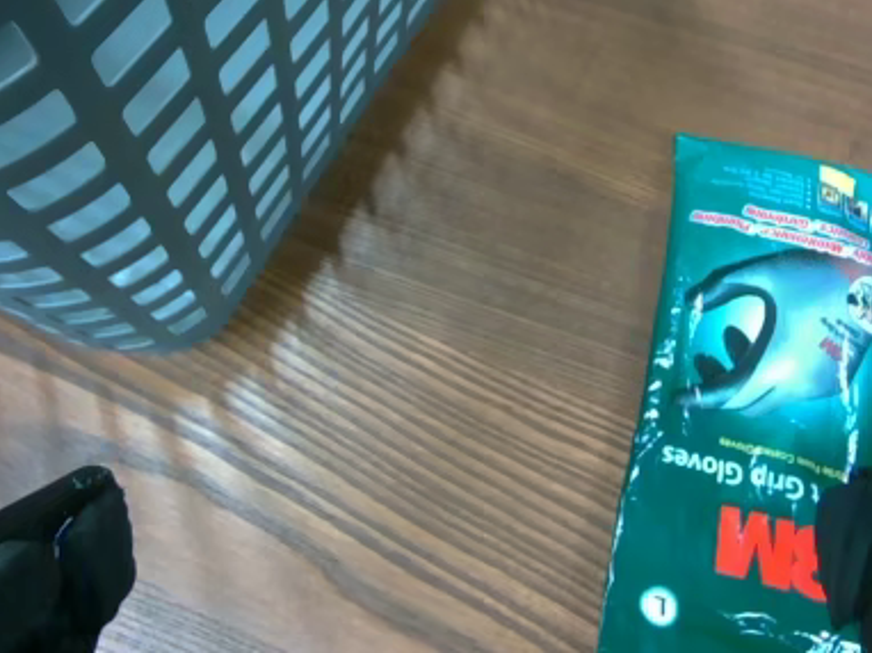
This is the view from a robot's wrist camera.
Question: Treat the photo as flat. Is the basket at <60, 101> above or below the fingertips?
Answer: above

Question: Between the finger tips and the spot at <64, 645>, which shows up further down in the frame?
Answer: the spot at <64, 645>

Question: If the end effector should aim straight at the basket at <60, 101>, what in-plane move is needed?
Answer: 3.8 inches to the left / 1.1 inches up

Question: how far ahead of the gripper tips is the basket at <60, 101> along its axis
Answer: 3.7 inches

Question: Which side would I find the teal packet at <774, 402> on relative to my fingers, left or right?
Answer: right

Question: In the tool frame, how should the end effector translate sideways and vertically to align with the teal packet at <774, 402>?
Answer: 5.5 inches to the right / 6.0 inches down

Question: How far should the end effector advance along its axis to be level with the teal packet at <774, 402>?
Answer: 8.4 inches

